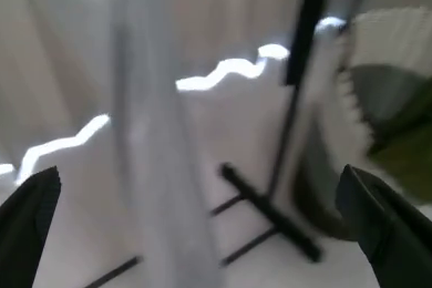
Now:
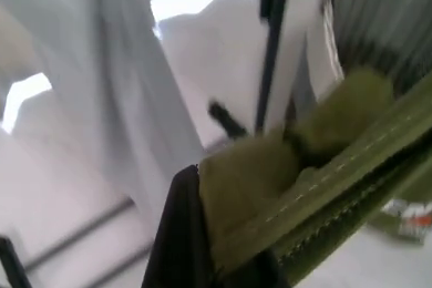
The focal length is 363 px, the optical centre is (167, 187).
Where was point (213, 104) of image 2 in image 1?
[220, 165]
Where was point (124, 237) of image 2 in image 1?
out of view
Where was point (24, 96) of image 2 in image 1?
[41, 153]
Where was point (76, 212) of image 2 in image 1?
[87, 265]
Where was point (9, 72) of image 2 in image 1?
[26, 129]
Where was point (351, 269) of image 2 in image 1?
out of view
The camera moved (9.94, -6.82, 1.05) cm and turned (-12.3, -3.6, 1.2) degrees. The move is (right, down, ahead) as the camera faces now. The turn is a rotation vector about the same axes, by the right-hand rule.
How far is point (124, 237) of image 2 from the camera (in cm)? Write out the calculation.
Same point in image 1: out of view, so can't triangulate
Depth by eye ≈ 95.7 cm
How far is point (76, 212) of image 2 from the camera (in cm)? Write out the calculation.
Same point in image 1: (87, 265)
Lens distortion: small
Without the rotation = (87, 265) rotated by (12.3, 3.6, -1.2) degrees = (113, 187)
Disparity in x = 113 - 76 = 37 px
Pixels from centre = 113 - 167 = -54 px
Depth = (focal length · move right - pixels from centre · move ahead) / disparity = (363 · 9.94 - (-54) · 1.05) / 37 = (3608.22 - (-56.7)) / 37 = 3664.92 / 37 = 99.1 cm
